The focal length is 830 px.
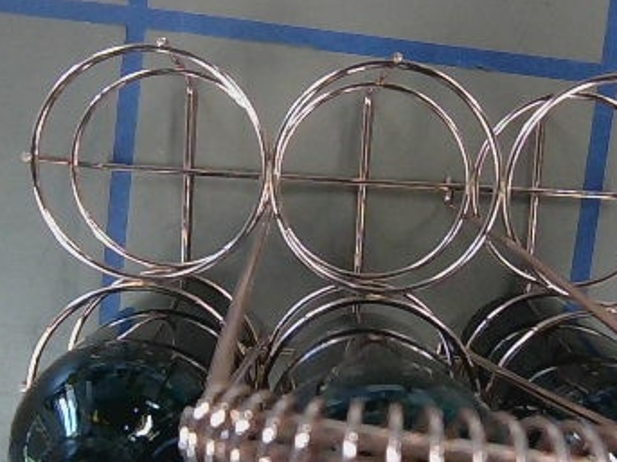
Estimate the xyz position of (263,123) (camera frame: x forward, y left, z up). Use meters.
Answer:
(0.423, 0.022, 0.054)

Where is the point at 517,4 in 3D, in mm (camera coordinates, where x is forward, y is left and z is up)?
(420, -104, 113)

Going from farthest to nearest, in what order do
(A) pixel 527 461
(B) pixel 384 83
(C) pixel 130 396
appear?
(B) pixel 384 83, (C) pixel 130 396, (A) pixel 527 461

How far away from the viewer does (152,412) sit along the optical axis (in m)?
0.254

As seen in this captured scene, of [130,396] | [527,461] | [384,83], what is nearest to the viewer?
[527,461]

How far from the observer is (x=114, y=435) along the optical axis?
24.3 centimetres

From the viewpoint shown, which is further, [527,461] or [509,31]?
[509,31]

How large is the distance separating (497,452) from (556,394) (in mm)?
190

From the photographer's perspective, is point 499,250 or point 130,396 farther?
point 499,250

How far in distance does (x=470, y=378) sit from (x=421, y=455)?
0.787 ft

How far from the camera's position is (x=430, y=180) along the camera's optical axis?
0.423m

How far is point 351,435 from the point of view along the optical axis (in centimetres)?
10.7

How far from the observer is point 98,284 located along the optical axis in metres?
0.427

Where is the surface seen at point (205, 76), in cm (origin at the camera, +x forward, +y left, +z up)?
(41.9, 5.0, 7.6)

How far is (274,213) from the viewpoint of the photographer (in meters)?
0.409

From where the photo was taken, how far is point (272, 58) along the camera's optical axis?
16.59 inches

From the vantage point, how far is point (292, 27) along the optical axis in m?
0.421

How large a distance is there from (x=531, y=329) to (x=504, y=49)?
0.158 m

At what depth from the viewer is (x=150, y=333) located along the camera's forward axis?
0.295m

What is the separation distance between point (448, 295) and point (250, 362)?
14.5 centimetres

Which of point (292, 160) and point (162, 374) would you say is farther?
point (292, 160)

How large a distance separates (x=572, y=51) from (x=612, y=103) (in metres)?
0.034

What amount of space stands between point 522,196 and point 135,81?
0.665 ft
